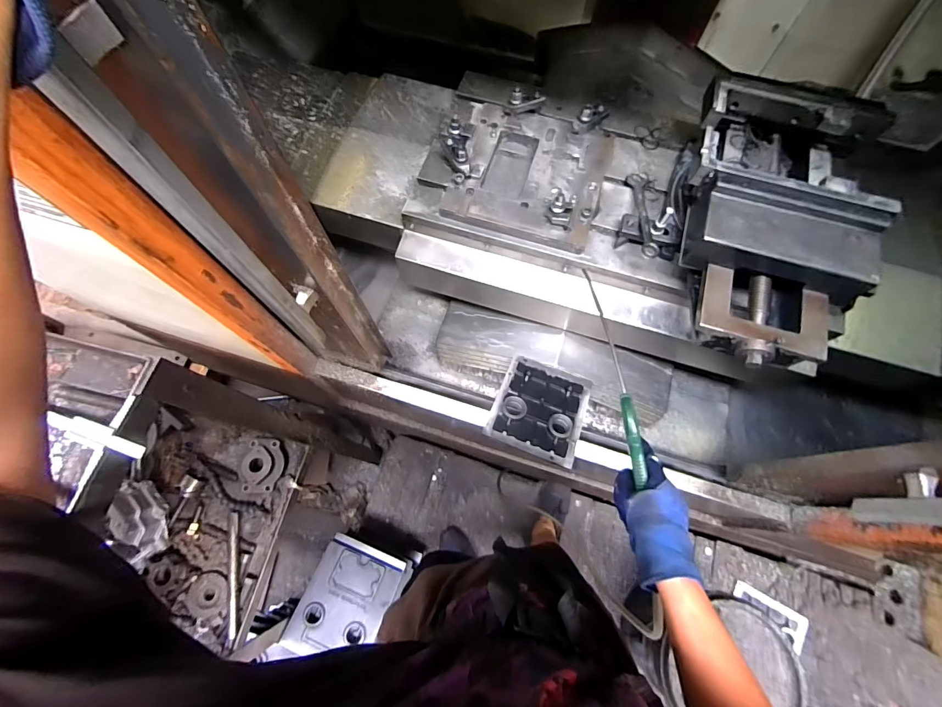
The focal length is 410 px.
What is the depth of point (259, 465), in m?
0.913
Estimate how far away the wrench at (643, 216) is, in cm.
90.4
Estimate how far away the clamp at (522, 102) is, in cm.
98.1
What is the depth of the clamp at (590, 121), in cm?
96.9
